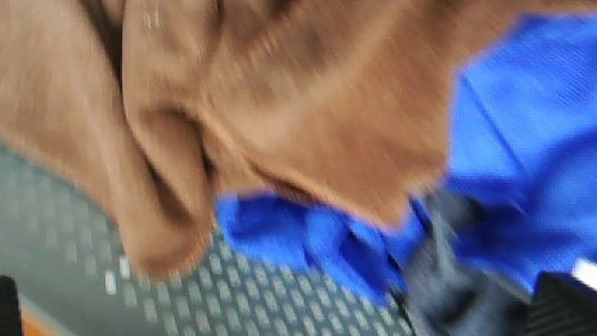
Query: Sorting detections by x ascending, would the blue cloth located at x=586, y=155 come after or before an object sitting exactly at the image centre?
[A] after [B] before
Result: [A] after
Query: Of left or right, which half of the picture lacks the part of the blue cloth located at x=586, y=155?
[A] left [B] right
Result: [A] left
